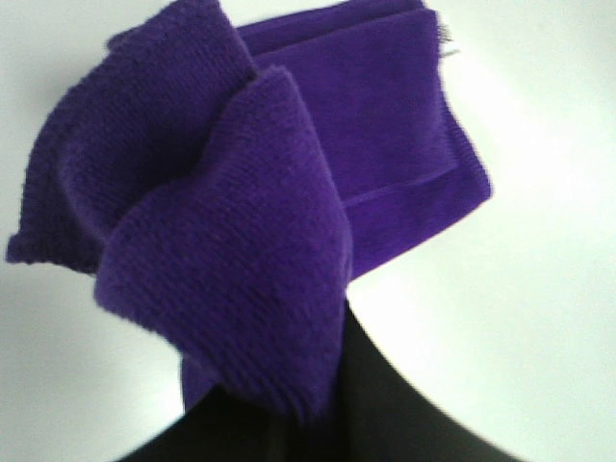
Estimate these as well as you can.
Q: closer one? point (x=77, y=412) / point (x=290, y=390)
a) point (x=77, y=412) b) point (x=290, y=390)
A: b
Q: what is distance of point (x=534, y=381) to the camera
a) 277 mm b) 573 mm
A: a
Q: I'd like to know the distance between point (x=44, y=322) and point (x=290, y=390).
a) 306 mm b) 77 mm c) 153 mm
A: c
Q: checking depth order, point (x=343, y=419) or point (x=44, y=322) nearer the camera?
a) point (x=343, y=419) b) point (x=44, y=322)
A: a
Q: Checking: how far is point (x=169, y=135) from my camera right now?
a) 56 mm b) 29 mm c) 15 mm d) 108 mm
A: d
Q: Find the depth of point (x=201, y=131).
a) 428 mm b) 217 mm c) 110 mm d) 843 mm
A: c
